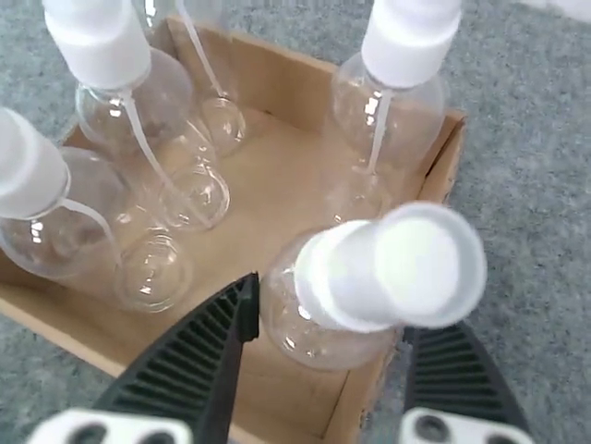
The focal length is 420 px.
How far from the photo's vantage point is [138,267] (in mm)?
228

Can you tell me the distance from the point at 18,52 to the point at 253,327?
0.29 metres

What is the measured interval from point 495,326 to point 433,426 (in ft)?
0.53

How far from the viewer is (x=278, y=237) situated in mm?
236

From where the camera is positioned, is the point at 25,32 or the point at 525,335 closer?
the point at 525,335

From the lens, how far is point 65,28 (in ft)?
0.36

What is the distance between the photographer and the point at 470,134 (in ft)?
0.85

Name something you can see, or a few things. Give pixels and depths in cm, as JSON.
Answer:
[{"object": "open cardboard box", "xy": [278, 83], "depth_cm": 23.8}]

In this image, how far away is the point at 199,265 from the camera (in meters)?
0.23

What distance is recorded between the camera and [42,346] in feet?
0.68

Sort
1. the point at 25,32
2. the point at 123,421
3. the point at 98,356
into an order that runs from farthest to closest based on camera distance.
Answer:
the point at 25,32, the point at 98,356, the point at 123,421

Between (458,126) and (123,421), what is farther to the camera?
(458,126)

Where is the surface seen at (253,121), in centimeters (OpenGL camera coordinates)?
(-3.2, 6.4, -26.3)

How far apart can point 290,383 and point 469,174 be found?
0.511ft

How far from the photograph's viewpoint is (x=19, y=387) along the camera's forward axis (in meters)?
0.20

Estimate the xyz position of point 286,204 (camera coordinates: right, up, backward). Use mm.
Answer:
(-10, 11, -242)

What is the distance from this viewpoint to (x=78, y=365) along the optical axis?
0.20 meters

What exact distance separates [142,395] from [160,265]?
149 millimetres
